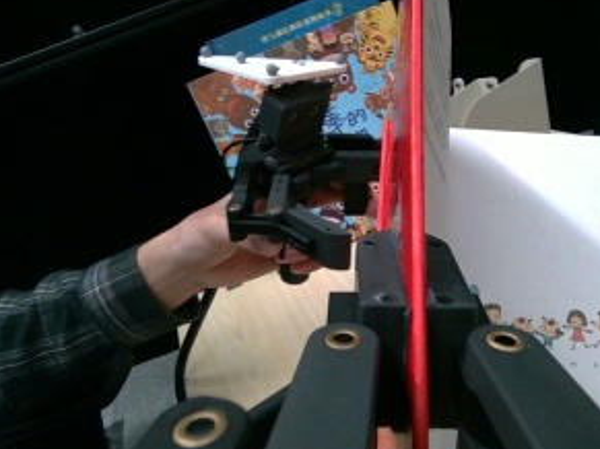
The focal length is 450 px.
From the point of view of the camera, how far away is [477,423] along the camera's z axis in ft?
0.21

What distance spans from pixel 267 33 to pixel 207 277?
333mm

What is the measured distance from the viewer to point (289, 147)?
29.7 cm

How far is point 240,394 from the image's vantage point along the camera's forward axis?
16.59 inches

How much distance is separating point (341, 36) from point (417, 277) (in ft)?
1.74

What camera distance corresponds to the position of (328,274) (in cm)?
53.4

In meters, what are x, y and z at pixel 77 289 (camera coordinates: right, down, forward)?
(-0.174, 0.052, 0.376)

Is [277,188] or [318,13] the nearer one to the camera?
[277,188]

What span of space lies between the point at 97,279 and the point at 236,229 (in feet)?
0.57

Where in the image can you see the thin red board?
(417,192)

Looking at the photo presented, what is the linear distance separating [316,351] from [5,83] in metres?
1.10

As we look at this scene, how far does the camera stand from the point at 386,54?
1.802 ft

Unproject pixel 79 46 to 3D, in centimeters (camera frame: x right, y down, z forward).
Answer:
(-44.1, -36.0, 96.7)

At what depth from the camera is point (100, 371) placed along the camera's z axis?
16.42 inches

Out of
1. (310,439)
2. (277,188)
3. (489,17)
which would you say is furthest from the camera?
(489,17)

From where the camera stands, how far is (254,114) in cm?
54.4

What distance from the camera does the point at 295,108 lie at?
0.28 m

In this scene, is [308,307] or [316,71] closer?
[316,71]
